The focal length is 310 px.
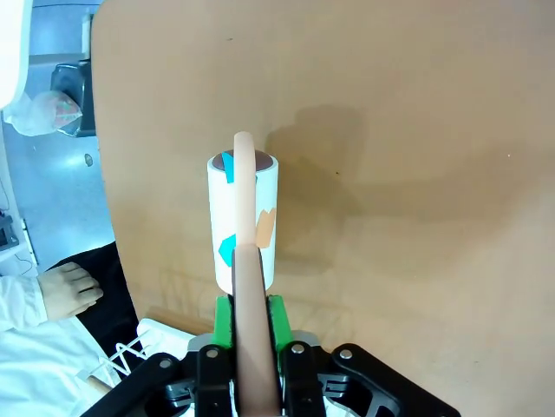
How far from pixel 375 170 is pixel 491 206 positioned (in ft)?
0.304

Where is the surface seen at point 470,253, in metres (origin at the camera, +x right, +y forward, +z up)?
(0.150, 0.212, -0.030)

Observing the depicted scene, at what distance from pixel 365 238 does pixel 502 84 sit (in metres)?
0.159

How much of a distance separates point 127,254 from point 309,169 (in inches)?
12.22

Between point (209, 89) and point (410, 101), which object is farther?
point (209, 89)

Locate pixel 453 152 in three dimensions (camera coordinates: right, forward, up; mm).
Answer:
(122, 193, 43)

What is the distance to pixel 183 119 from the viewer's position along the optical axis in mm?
280

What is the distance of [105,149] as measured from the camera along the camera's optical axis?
350 millimetres

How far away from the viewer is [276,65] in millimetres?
223

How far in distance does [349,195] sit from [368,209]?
0.018 meters

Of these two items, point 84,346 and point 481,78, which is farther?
point 84,346

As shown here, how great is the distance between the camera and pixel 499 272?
0.674 ft

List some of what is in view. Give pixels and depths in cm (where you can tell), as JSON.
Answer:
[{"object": "table", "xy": [416, 174], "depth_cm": 21.0}, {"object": "lint roller", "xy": [244, 221]}]

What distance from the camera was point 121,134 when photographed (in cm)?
32.5

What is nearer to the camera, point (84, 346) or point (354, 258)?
point (354, 258)

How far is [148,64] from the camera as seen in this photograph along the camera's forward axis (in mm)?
273

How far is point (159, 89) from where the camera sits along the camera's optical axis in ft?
0.913

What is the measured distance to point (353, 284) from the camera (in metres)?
0.269
